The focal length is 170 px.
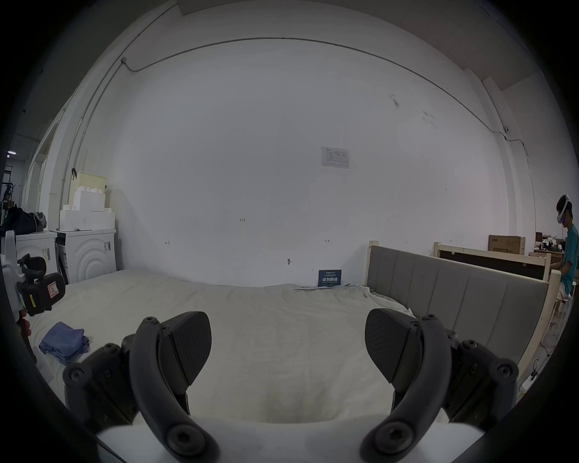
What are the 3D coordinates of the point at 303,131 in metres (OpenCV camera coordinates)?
(0.103, -0.781, 1.185)

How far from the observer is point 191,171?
1.15 meters

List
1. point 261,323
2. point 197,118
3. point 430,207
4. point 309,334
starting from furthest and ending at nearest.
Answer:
1. point 430,207
2. point 197,118
3. point 261,323
4. point 309,334

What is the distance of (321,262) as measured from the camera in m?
1.22

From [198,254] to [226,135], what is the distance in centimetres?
95.0

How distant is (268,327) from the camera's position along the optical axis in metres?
0.63

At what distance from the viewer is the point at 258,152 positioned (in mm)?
1172

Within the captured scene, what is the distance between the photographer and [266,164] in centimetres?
117.9

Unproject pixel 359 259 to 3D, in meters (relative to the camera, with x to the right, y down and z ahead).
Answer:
(0.535, 0.210, 1.238)

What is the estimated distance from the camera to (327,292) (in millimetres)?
1033

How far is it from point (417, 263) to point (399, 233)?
27.67 inches

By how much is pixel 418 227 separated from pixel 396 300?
89.0 centimetres

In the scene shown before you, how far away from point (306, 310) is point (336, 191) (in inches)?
33.63

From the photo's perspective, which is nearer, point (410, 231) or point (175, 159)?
point (175, 159)

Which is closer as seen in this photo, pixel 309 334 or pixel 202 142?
pixel 309 334

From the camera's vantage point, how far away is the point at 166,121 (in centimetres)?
110.3

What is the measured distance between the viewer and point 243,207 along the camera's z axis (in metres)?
1.18

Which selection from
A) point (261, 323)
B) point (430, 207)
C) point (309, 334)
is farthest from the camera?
point (430, 207)

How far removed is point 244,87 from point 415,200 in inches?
72.26

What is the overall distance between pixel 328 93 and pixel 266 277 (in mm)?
1646

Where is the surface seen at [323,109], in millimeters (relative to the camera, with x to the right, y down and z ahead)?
(278, -1028, 1185)

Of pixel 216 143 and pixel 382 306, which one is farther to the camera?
pixel 216 143

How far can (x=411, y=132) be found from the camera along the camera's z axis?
1.23 m
